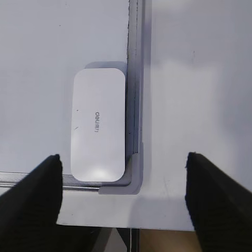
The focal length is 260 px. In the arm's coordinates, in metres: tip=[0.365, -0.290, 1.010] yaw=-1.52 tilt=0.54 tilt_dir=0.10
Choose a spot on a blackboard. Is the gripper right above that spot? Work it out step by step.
Blackboard: at (35, 78)
Going straight down, the gripper lands at: (124, 156)
Offset right in the image ≈ -0.117 m
Offset up in the image ≈ 0.101 m
Image right, in the arm's axes = (cos(yaw), sin(yaw)) = (cos(-1.52), sin(-1.52)) = (0.051, -0.999)
Image up, in the arm's axes = (-sin(yaw), cos(yaw)) = (0.999, 0.051)
Move = offset right × image right + offset up × image up = -0.117 × (0.051, -0.999) + 0.101 × (0.999, 0.051) = (0.095, 0.122) m
Target = tip + move = (0.365, -0.290) + (0.095, 0.122) = (0.460, -0.168) m
Distance to move = √(0.095² + 0.122²) = 0.155 m
Lined up (within 0.02 m)? 0.155 ≥ 0.02, so no
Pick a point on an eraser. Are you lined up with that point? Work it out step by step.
Eraser: at (98, 123)
Going straight down, the gripper lands at: (124, 156)
Offset right in the image ≈ -0.028 m
Offset up in the image ≈ 0.036 m
Image right, in the arm's axes = (cos(yaw), sin(yaw)) = (cos(-1.52), sin(-1.52)) = (0.051, -0.999)
Image up, in the arm's axes = (-sin(yaw), cos(yaw)) = (0.999, 0.051)
Move = offset right × image right + offset up × image up = -0.028 × (0.051, -0.999) + 0.036 × (0.999, 0.051) = (0.035, 0.030) m
Target = tip + move = (0.365, -0.290) + (0.035, 0.030) = (0.400, -0.260) m
Distance to move = √(0.035² + 0.030²) = 0.046 m
Lined up (within 0.02 m)? 0.046 ≥ 0.02, so no
